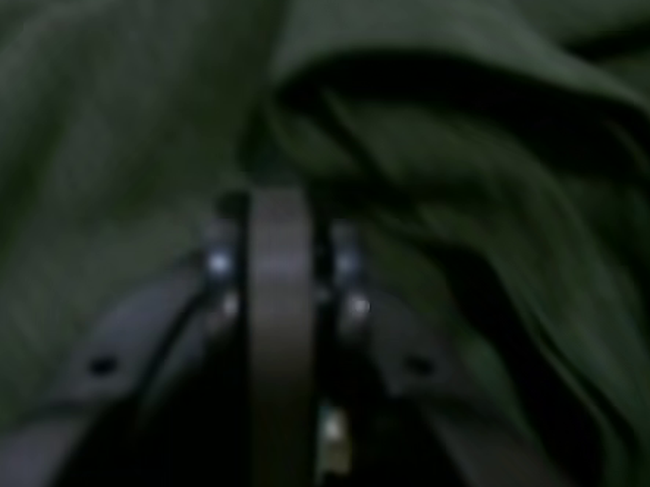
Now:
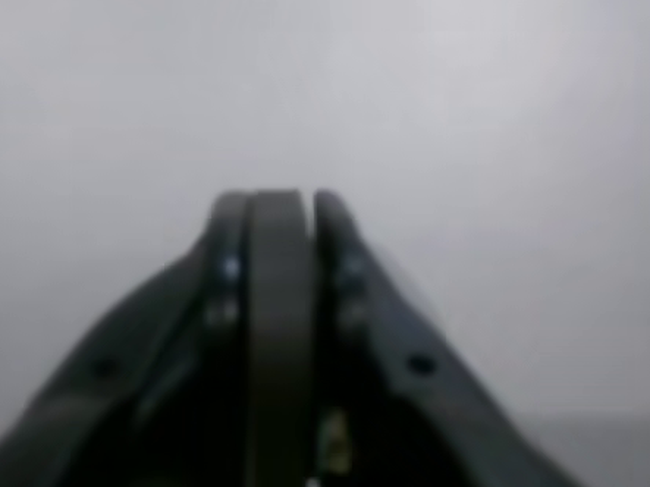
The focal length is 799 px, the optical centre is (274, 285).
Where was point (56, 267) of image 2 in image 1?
out of view
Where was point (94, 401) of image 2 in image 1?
on the gripper
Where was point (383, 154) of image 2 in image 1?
out of view
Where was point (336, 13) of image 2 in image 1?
out of view
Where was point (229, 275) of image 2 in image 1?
on the gripper
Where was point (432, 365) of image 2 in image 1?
on the gripper
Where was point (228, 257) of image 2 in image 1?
on the gripper
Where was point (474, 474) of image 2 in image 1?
on the gripper
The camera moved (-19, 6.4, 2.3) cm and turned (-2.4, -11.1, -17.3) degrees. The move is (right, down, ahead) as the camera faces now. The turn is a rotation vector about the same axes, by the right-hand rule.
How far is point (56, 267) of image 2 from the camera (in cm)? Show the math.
In image 1: out of view, so can't triangulate
Estimated depth ~ 12.9 cm
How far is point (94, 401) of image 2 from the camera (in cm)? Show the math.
In image 1: it moves with the camera, so can't triangulate
Estimated depth ~ 7.8 cm
